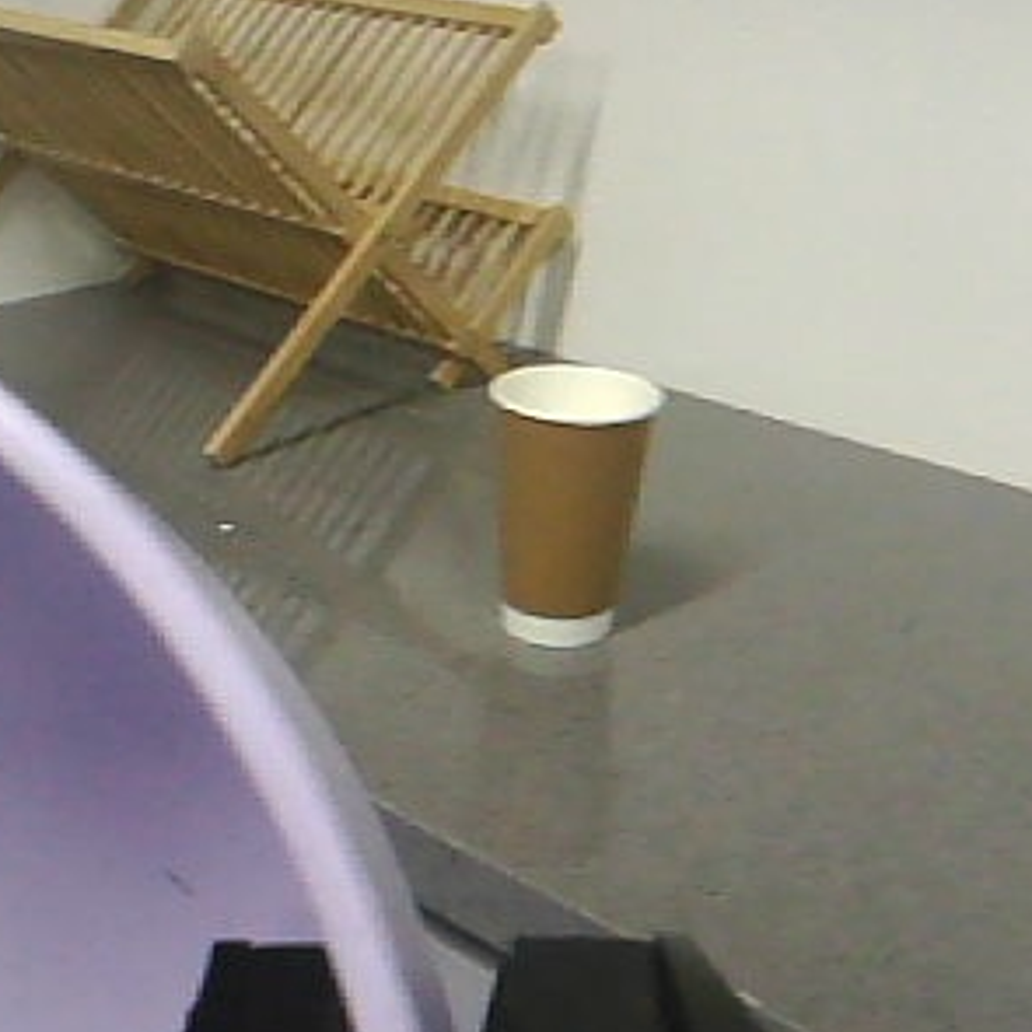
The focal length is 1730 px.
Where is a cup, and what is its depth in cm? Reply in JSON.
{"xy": [571, 418], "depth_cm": 84.3}
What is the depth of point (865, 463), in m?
1.180
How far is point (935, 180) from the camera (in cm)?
112.3
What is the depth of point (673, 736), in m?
0.829
